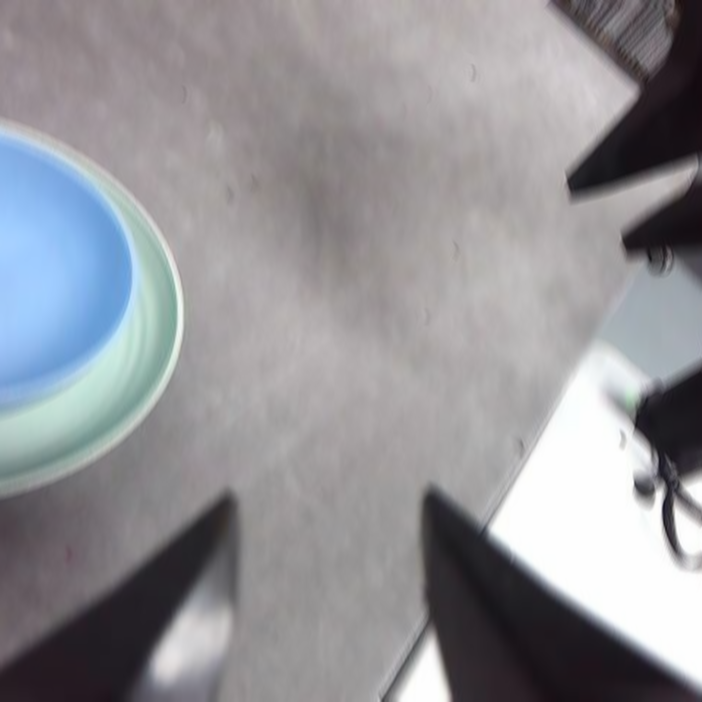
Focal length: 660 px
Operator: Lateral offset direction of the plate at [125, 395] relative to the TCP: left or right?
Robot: left
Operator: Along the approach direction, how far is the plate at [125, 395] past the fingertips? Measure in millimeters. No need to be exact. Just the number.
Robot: 151
